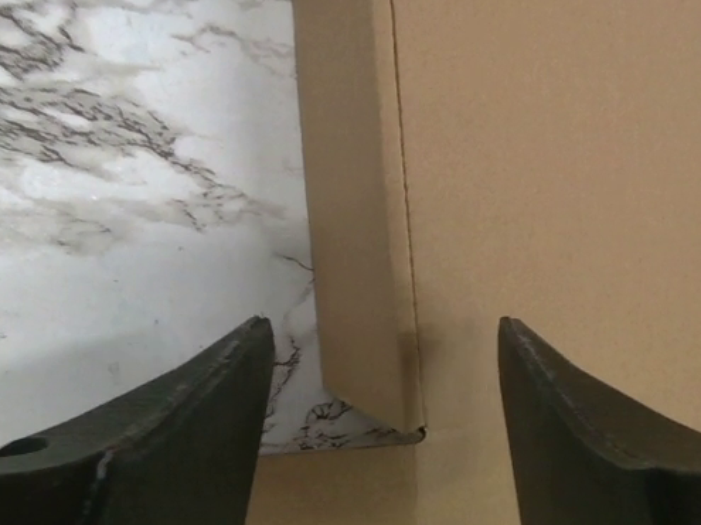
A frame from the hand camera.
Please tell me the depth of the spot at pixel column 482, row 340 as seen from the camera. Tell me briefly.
Looks like 0.166 meters.

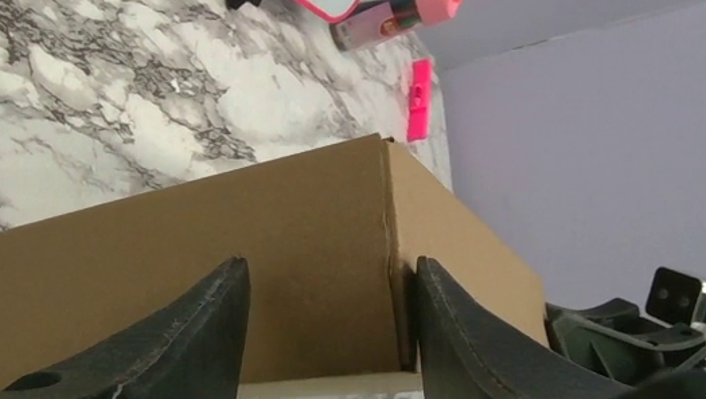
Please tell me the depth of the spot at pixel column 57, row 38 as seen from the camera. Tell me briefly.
Looks like 0.284 meters.

